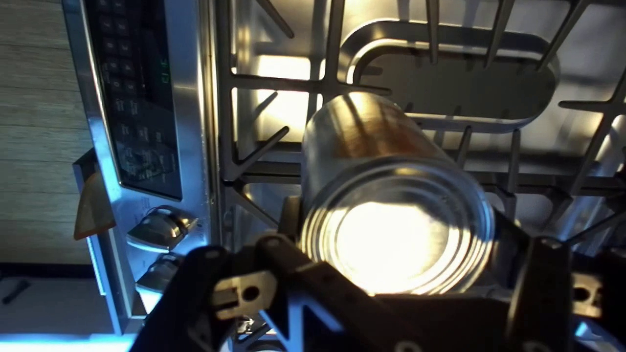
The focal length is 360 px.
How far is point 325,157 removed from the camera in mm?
155

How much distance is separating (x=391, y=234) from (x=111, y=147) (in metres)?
0.373

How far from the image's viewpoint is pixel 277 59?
0.392 metres

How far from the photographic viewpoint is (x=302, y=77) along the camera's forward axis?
40.2 centimetres

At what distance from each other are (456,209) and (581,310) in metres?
0.050

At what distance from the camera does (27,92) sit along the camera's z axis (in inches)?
49.06

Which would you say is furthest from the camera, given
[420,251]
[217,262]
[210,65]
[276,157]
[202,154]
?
[276,157]

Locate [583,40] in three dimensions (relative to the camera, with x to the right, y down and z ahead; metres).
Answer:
(0.281, -0.144, 0.378)

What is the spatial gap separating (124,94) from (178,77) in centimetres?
7.4

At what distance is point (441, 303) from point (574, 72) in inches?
16.66

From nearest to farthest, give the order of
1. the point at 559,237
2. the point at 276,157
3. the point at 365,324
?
the point at 365,324, the point at 276,157, the point at 559,237

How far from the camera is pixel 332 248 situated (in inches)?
5.60

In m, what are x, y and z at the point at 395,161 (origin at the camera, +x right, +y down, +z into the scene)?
(0.029, -0.006, 0.132)

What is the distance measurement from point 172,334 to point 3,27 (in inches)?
60.02

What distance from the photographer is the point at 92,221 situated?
1.040 m

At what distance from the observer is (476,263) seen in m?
0.146

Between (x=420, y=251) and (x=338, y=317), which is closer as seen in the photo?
(x=338, y=317)

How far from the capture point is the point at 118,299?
1260 mm

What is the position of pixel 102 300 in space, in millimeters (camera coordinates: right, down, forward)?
(-893, 518, 1505)

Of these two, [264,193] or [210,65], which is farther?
[264,193]

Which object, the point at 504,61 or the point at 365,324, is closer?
the point at 365,324

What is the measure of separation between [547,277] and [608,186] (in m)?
0.474

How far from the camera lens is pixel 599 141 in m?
0.396
